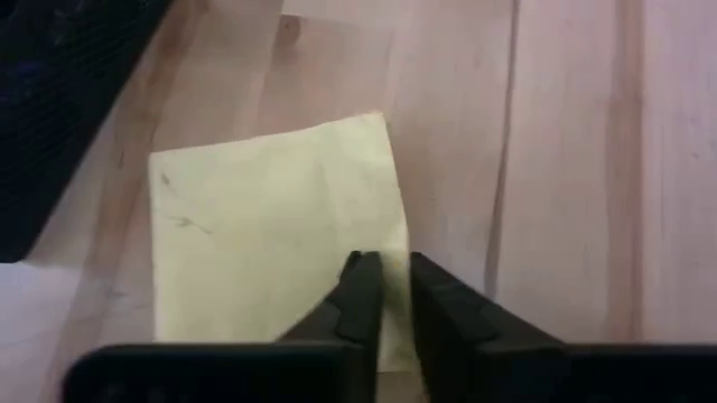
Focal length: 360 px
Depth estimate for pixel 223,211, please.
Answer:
11.6 centimeters
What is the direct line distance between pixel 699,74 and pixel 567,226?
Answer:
7.1 centimeters
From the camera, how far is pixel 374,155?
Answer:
11.7 centimeters
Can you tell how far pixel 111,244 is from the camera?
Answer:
11.8 centimeters
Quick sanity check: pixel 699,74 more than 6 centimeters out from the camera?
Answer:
yes
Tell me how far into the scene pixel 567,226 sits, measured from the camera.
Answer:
11.2 centimeters
